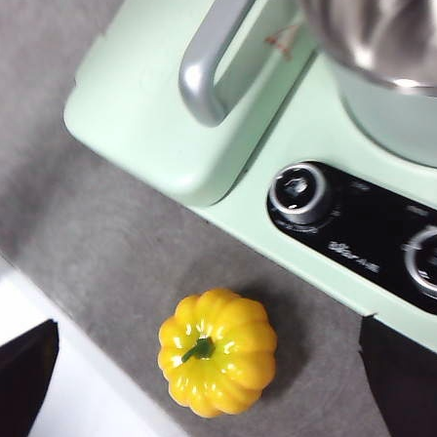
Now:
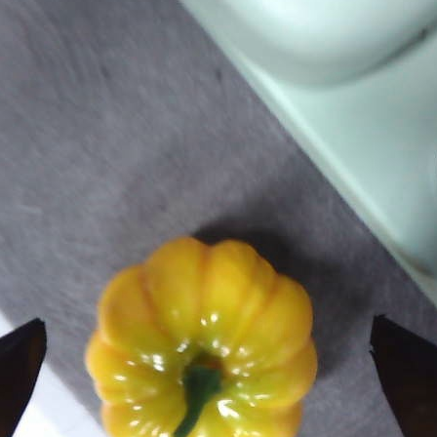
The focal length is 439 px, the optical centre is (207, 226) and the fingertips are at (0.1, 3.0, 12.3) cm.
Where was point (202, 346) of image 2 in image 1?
[199, 330]
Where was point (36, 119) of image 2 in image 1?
[134, 272]
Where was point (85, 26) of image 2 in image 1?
[147, 224]
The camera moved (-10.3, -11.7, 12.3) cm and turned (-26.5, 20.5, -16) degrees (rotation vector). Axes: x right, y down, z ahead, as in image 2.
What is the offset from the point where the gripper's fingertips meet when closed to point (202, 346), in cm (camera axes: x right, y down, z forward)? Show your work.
Match in image 1: (199, 330)
Lens distortion: small
With the camera's turn undone = (199, 330) rotated by (26.5, -20.5, 16) degrees = (31, 93)
Parallax in y = 93 - 346 = -253 px
Pixels from centre = 93 - 226 = -133 px
Depth = (focal length * move down - pixels from centre * move ahead) / parallax = (439 * (-11.7) - (-133) * 12.3) / (-253) = (-5136.3 - (-1635.9)) / (-253) = -3500.4 / (-253) = 13.8 cm
Right of the camera = (x - centre x) * depth / focal length = (202 - 207) * 13.8 / 439 = -0.2 cm
Down from the camera = (y - centre y) * depth / focal length = (346 - 226) * 13.8 / 439 = 3.8 cm
From the fingertips = (right, down, depth) - fingertips = (-0.2, 3.8, 13.8) - (0.1, 3.0, 12.3) = (-0.3, 0.8, 1.5) cm
Would the fingertips close on that exact spot? maybe
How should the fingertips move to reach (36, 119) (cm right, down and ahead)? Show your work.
Match in image 1: (134, 272)
Lens distortion: small
With the camera's turn undone = (134, 272) rotated by (26.5, -20.5, 16) degrees = (-41, -1)
Parallax in y = -1 - 119 = -120 px
Pixels from centre = -1 - 226 = -227 px
Depth = (focal length * move down - pixels from centre * move ahead) / parallax = (439 * (-11.7) - (-227) * 12.3) / (-120) = (-5136.3 - (-2792.1)) / (-120) = -2344.2 / (-120) = 19.5 cm
Right of the camera = (x - centre x) * depth / focal length = (36 - 207) * 19.5 / 439 = -7.6 cm
Down from the camera = (y - centre y) * depth / focal length = (119 - 226) * 19.5 / 439 = -4.8 cm
From the fingertips = (right, down, depth) - fingertips = (-7.6, -4.8, 19.5) - (0.1, 3.0, 12.3) = (-7.7, -7.8, 7.2) cm
Would the fingertips close on that exact spot? no
